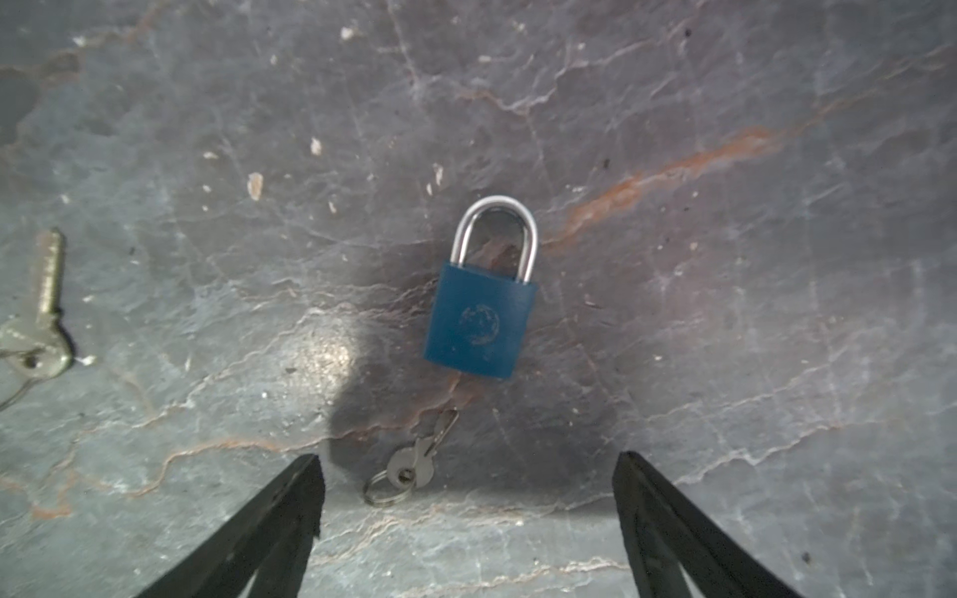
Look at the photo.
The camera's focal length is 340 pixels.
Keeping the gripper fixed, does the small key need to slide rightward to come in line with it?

yes

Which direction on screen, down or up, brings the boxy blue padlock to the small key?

down

